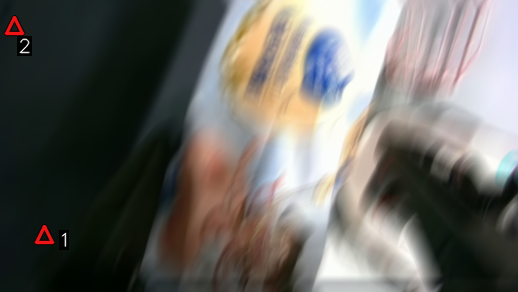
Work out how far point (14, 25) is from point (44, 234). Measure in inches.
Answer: 7.0
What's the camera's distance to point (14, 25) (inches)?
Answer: 8.8
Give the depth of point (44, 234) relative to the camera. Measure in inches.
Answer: 8.2
